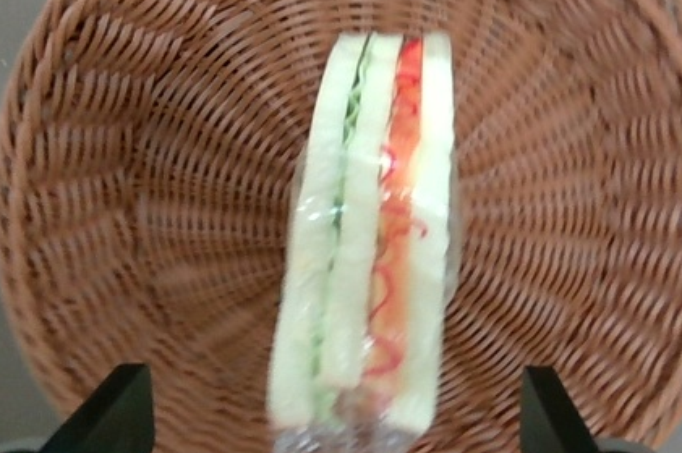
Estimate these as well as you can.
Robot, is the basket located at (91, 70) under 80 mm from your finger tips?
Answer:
no
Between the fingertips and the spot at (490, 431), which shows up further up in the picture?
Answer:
the fingertips
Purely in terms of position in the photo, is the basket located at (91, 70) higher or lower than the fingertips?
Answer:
higher
